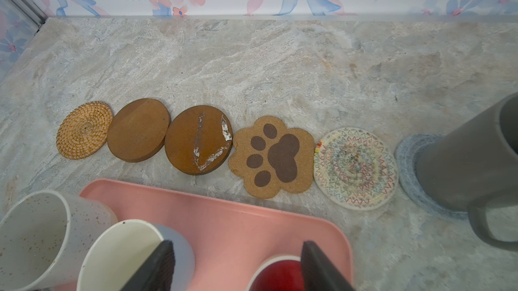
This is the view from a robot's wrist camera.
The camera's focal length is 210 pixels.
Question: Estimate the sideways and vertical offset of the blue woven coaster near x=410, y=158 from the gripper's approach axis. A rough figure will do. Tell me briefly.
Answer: Move 23 cm right and 7 cm down.

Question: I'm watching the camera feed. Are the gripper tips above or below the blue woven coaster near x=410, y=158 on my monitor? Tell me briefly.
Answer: In the 2D image, the gripper tips are below the blue woven coaster near x=410, y=158.

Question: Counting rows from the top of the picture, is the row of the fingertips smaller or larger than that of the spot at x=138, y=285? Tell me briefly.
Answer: The row number is smaller for the fingertips.

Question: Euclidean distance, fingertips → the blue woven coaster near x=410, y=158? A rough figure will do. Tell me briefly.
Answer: 30 cm.

